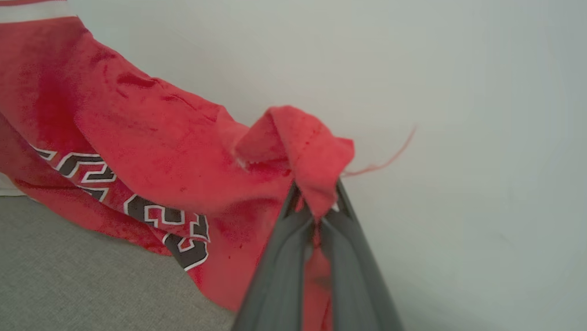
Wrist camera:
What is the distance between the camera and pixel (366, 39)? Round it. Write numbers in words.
Twenty-six centimetres
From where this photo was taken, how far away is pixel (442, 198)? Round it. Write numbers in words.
Thirty-one centimetres
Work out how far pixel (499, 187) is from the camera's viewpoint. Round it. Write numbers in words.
Twenty-eight centimetres
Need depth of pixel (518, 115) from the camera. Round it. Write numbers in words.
Twenty-four centimetres
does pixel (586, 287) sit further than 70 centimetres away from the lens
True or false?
False
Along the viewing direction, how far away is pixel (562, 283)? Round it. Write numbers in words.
Thirty centimetres
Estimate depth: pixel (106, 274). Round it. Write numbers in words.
Twenty-five centimetres
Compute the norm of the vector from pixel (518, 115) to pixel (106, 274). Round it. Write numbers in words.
Thirty-nine centimetres
